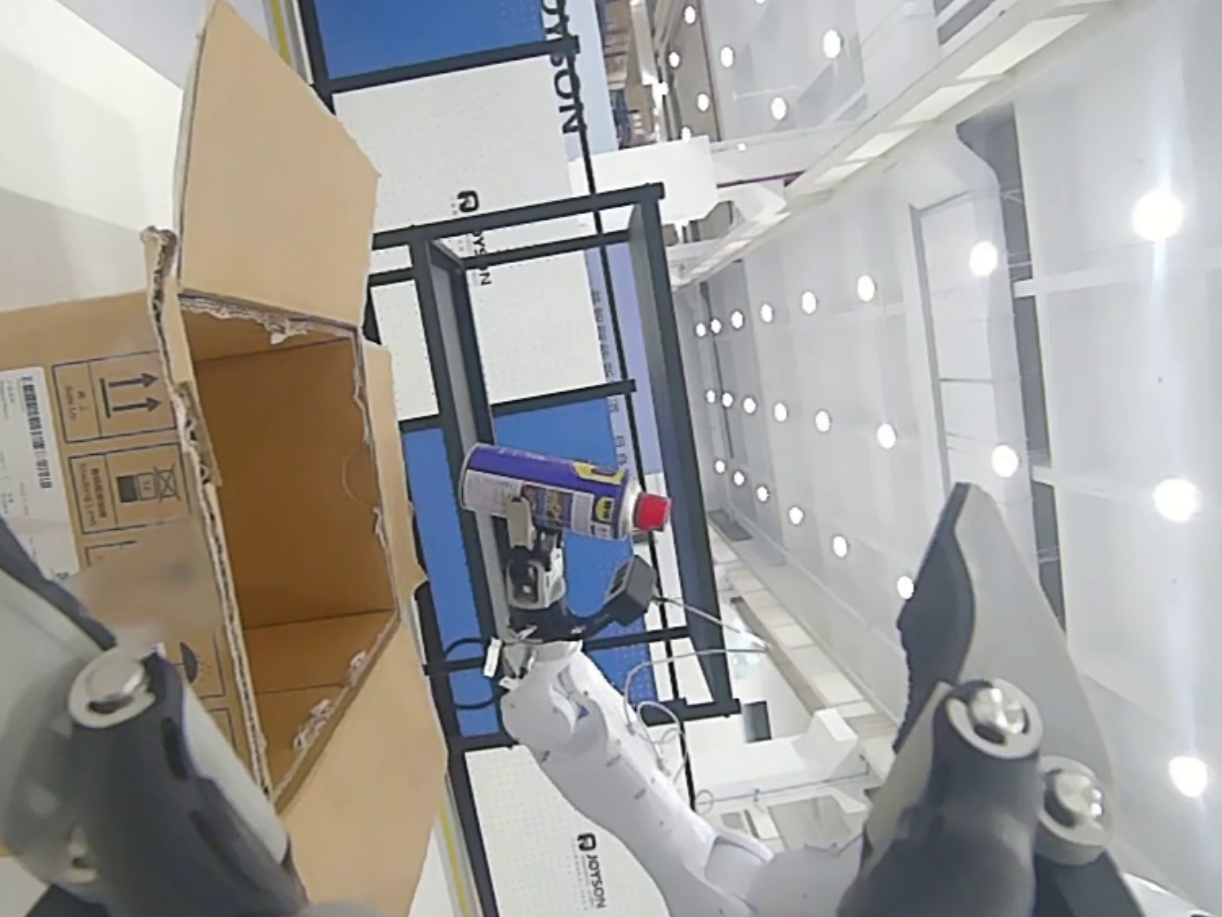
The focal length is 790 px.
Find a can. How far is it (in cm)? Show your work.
Position in the image: (576, 498)
Opposite edges: (463, 475), (666, 516)
Apparent size = sqrt((666 - 463)**2 + (516 - 475)**2) = 207 px
Actual size ~ 19.1 cm
Distance = focal length * actual size / apparent size = 790 * 19.1 / 207 = 72.9 cm
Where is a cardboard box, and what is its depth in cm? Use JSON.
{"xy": [193, 444], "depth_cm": 31.3}
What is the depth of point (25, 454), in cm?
31.4
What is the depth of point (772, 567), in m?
6.961
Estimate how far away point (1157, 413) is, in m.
4.266
